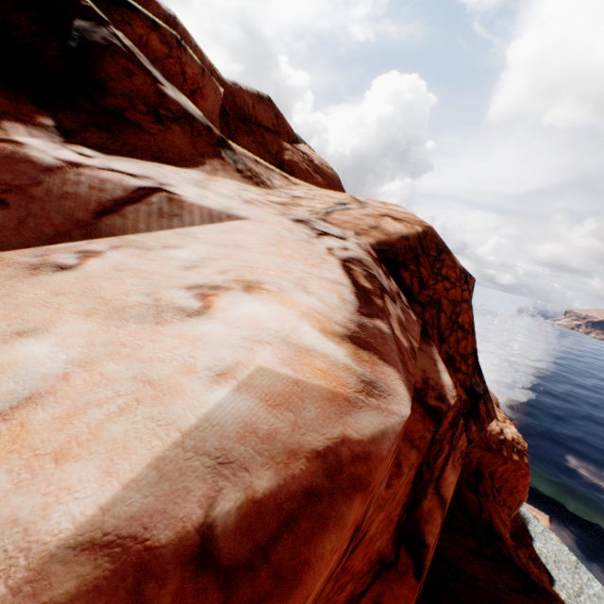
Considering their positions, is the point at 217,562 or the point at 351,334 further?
the point at 351,334

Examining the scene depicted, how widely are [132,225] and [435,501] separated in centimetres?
707

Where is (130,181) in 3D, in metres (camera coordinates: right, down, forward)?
(-2.90, -2.04, 5.12)

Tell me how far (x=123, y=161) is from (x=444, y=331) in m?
7.68

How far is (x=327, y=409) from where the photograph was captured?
2195 millimetres

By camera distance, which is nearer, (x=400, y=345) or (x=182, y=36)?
(x=400, y=345)

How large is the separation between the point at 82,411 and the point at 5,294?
2.21 m

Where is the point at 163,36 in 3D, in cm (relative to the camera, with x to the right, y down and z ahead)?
(-479, -920, 1046)

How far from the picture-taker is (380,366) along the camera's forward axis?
2.83 metres

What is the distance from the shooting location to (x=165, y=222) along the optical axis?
5051mm

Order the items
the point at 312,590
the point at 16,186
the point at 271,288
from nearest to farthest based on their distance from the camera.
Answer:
the point at 312,590, the point at 271,288, the point at 16,186

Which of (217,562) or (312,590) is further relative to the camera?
(312,590)

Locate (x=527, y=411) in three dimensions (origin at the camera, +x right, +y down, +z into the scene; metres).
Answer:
(41.83, 20.26, 56.12)

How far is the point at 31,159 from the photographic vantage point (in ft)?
15.0

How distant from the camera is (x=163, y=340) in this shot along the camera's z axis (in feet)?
8.06

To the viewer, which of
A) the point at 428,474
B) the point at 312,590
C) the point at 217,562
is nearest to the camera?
the point at 217,562

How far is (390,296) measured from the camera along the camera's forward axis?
4.98 metres

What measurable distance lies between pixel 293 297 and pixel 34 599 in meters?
2.62

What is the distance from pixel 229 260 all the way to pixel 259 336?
69.5 inches

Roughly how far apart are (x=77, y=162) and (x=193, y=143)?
149 inches

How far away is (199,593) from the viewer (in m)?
1.44

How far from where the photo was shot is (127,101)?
7.36 meters

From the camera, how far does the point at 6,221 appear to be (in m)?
4.05
